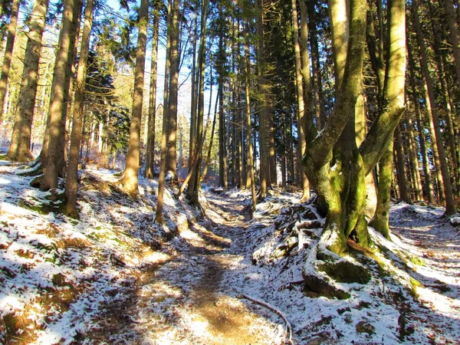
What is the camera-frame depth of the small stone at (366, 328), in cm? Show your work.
Edge pixels: (355, 326), (374, 329)
Physical span across the view ≈ 25.9 cm
Apparent span = √((374 − 355)² + (329 − 326)²) = 19 px
Focal length ≈ 270 px
Depth = focal length × physical span ÷ apparent span = 270 × 25.9 ÷ 19 = 368.1 cm
